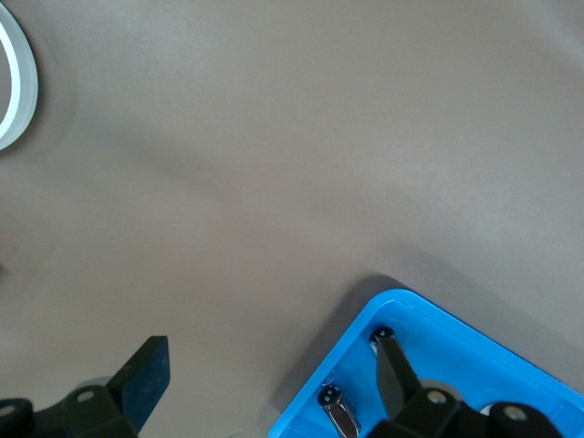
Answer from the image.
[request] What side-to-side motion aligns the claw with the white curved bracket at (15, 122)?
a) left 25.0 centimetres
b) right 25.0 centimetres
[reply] a)
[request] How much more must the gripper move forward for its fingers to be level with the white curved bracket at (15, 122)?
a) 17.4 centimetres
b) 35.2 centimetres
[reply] a)
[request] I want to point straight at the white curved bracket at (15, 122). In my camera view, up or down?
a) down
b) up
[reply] b)
